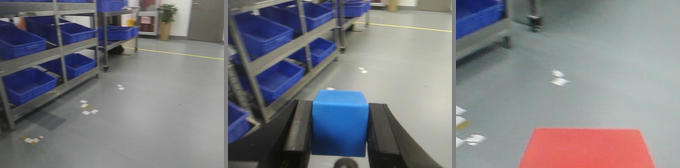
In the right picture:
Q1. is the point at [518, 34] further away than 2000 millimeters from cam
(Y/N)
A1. Y.

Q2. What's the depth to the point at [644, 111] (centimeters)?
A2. Roughly 186.0 centimeters.

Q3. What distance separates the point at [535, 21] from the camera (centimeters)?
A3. Somewhere near 245.2 centimeters.

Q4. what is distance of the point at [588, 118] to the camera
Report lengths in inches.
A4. 70.8 inches.

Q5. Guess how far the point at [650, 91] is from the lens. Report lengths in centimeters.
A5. About 200.5 centimeters.

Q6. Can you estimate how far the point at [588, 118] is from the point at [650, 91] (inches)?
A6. Straight line: 15.4 inches.

